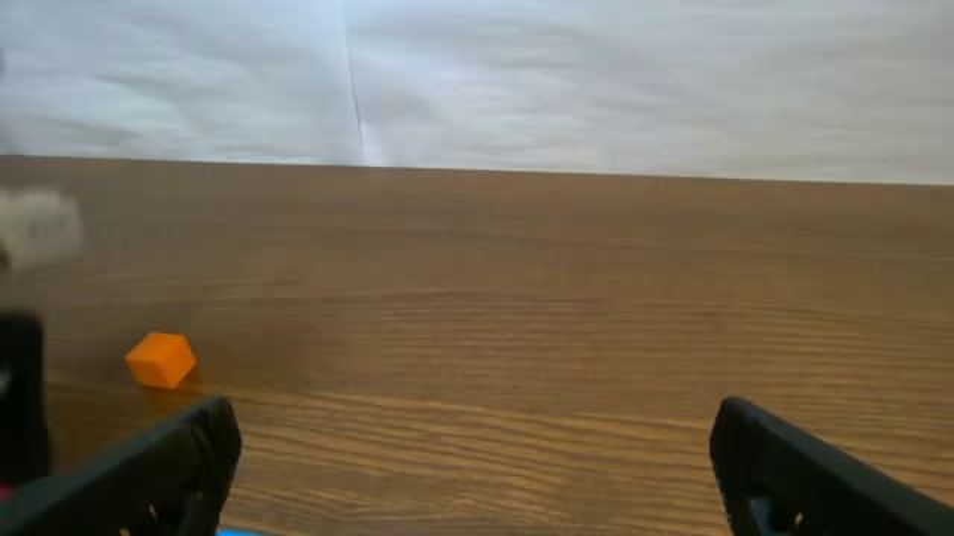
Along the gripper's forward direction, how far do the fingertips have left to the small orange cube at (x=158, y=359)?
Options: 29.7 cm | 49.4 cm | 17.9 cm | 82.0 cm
17.9 cm
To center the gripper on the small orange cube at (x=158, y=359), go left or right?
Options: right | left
left
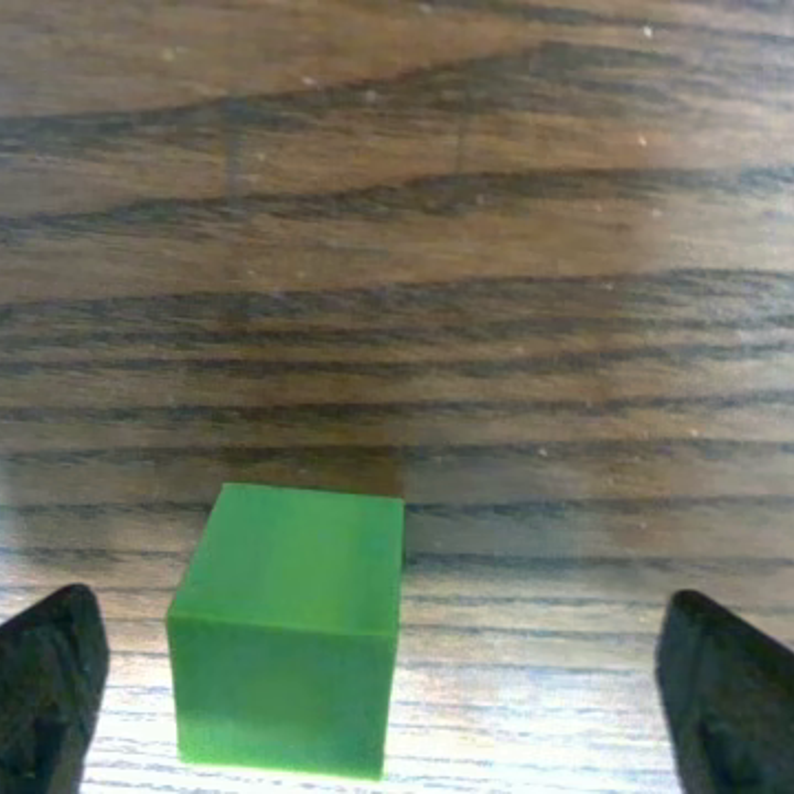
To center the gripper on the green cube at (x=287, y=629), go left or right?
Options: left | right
left
